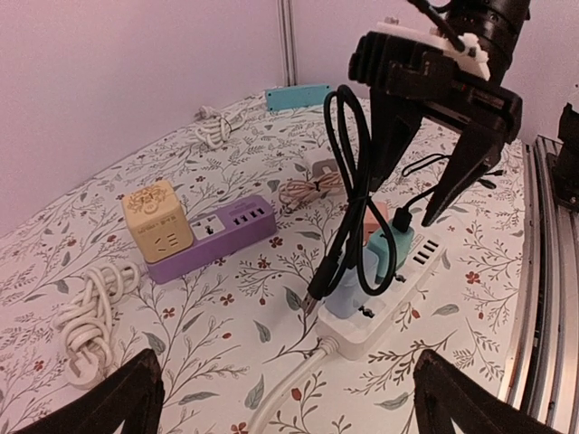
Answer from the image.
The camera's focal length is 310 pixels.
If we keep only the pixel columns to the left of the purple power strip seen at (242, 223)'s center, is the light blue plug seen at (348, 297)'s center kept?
No.

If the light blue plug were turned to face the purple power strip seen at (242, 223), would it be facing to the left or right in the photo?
Left.

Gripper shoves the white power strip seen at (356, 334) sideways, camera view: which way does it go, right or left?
Right.

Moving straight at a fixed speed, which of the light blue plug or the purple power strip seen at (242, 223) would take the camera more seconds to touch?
The purple power strip.

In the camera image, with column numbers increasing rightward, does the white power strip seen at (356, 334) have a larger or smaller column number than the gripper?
Larger.

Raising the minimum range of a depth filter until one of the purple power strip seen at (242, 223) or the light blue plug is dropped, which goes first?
The light blue plug.

